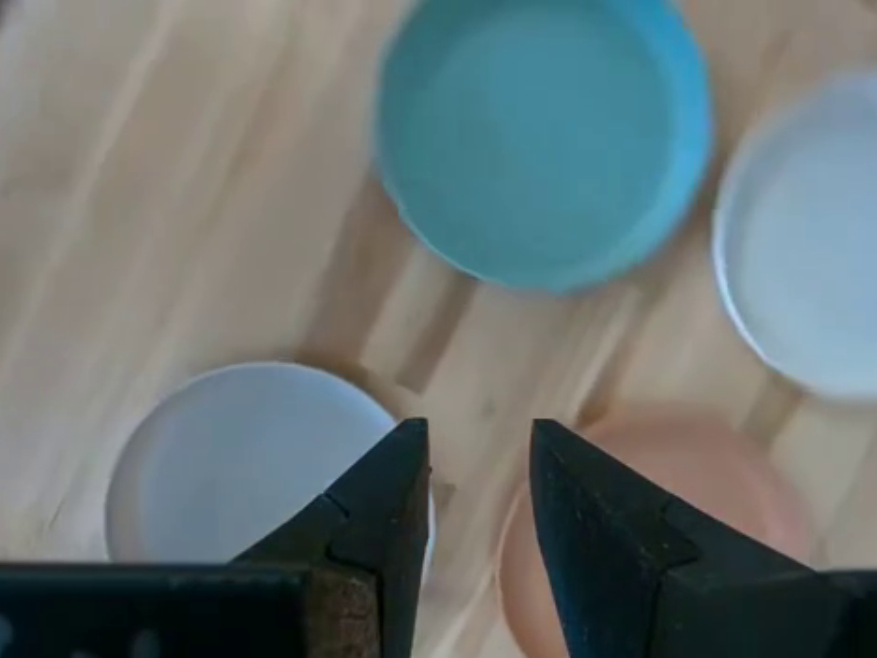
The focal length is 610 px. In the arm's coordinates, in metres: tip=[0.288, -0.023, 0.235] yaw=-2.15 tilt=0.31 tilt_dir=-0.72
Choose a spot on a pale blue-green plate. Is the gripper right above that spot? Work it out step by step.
Pale blue-green plate: pixel (543, 131)
Spot straight below the gripper: (432, 358)
Gap right in the picture ≈ 0.064 m
Gap up in the picture ≈ 0.131 m
Picture right, in the arm's axes = (cos(yaw), sin(yaw)) = (cos(-2.15), sin(-2.15)) = (-0.547, -0.837)
Picture up, in the arm's axes = (-sin(yaw), cos(yaw)) = (0.837, -0.547)
Move = gap right * picture right + gap up * picture up = 0.064 * (-0.547, -0.837) + 0.131 * (0.837, -0.547) = (0.075, -0.125) m
Goal = tip + move = (0.288, -0.023) + (0.075, -0.125) = (0.363, -0.148) m
Distance to move = sqrt(0.075^2 + (-0.125)^2) = 0.146 m
Lined up (within 0.02 m)? 0.146 >= 0.02, so no
